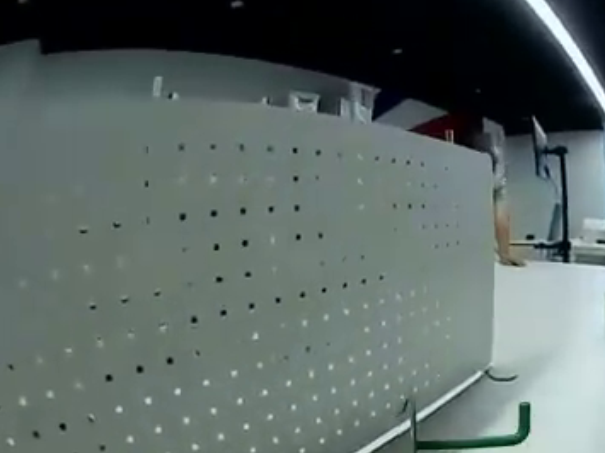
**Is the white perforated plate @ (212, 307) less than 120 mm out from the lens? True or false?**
false

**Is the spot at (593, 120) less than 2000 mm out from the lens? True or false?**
false

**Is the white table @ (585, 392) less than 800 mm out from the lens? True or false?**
true

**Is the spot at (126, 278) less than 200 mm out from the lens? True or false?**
false

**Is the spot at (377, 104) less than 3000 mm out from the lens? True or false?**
false

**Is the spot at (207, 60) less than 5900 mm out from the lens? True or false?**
true

